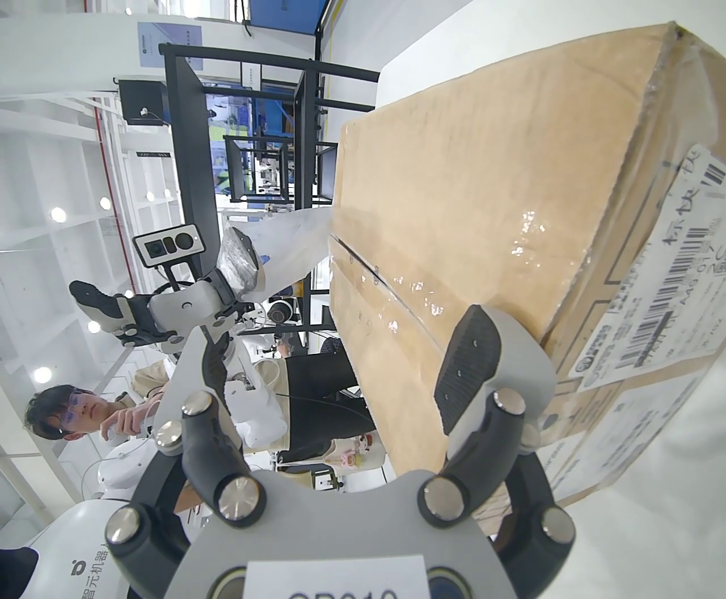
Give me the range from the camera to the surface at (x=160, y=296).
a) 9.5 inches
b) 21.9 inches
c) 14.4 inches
a
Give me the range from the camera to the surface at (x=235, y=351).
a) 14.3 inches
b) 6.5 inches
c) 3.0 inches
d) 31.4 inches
a
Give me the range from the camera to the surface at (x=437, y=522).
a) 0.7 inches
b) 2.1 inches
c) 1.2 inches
b
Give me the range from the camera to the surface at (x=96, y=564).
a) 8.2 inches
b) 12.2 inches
b
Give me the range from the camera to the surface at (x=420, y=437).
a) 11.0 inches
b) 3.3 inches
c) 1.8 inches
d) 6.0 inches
d
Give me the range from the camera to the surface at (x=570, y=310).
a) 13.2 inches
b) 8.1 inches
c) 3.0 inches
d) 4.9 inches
c
